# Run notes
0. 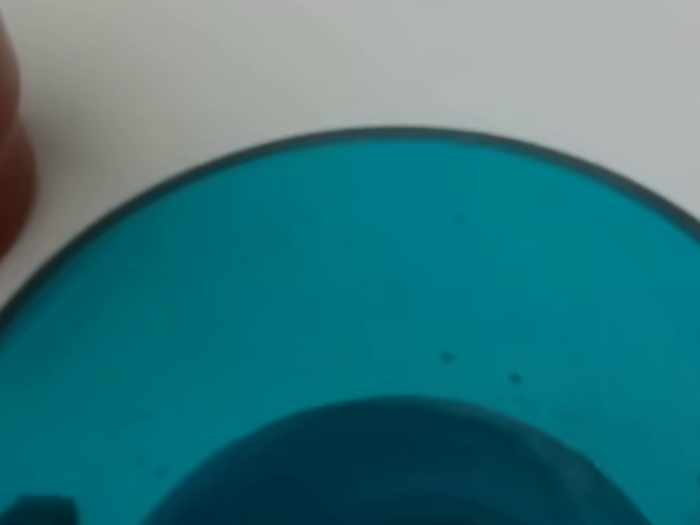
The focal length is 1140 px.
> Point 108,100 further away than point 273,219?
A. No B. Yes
B
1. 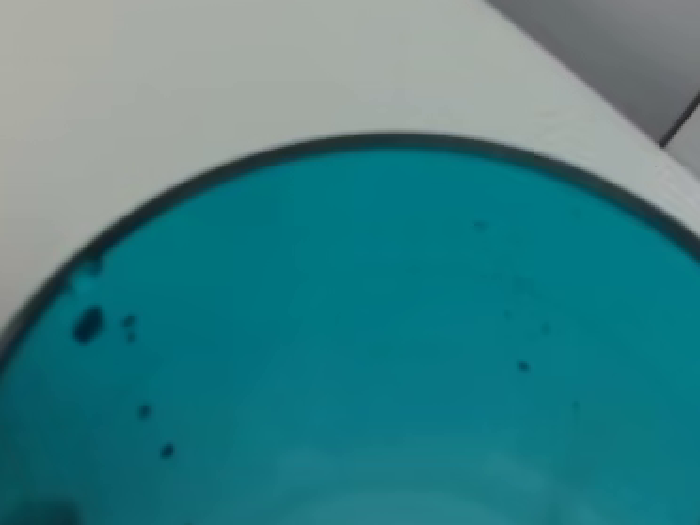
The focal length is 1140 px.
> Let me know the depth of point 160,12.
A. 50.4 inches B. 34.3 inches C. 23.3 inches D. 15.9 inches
D
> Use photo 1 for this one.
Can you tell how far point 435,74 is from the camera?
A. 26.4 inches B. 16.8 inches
B
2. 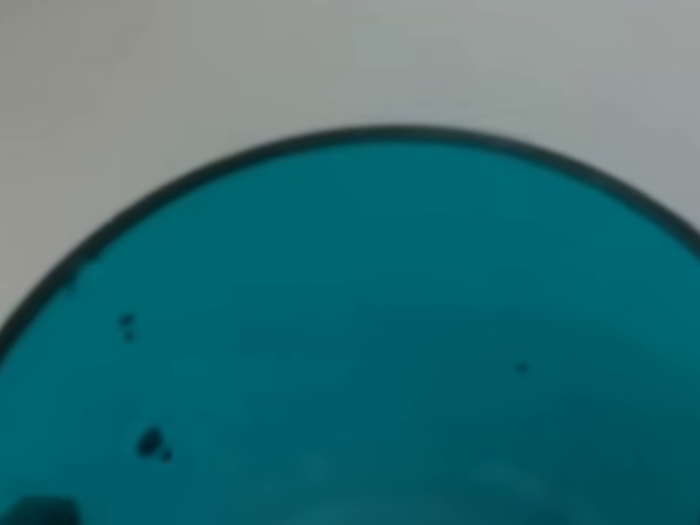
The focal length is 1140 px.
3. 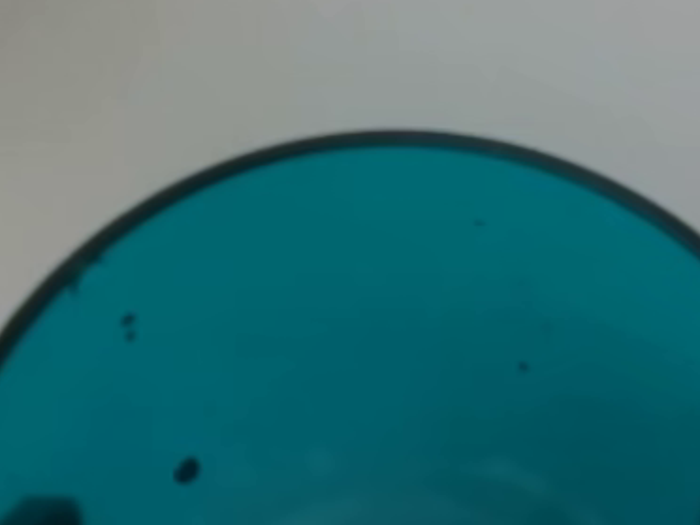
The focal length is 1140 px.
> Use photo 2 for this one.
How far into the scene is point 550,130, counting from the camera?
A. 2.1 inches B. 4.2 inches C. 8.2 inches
C
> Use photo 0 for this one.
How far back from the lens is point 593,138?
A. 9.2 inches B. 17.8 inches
A
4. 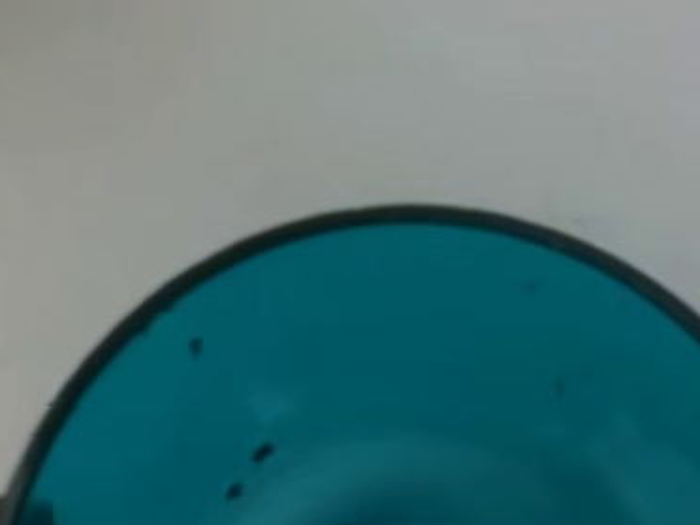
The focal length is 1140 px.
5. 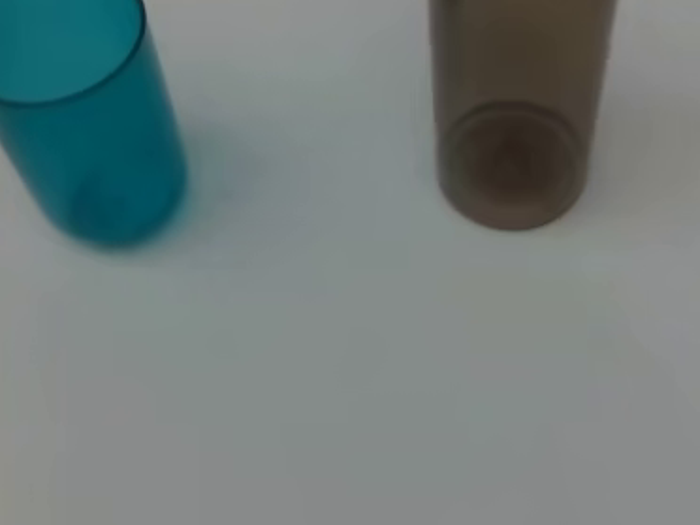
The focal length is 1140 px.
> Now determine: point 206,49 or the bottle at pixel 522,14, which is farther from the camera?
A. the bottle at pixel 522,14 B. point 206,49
B
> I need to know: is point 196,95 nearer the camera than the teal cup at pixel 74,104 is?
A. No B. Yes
A
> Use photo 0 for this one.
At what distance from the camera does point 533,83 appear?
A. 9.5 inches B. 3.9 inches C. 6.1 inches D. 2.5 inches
A
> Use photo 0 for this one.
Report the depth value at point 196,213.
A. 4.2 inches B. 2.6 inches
A
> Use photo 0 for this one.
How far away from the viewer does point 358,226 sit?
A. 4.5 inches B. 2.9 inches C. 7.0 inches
A
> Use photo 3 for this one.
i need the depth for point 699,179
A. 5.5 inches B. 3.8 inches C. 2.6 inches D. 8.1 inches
D
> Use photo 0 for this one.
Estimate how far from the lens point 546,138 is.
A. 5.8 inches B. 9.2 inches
B
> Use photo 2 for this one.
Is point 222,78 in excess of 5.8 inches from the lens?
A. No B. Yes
B
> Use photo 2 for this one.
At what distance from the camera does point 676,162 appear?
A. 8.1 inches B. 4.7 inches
A
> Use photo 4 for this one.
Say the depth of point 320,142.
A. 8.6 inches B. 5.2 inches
A
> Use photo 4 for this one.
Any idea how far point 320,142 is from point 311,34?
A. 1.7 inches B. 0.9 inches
B
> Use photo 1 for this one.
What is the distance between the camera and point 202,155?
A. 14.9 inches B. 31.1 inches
A
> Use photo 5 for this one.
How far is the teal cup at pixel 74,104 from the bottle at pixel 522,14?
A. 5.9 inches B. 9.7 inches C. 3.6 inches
A
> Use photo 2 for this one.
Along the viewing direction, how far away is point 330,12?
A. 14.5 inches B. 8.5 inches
B
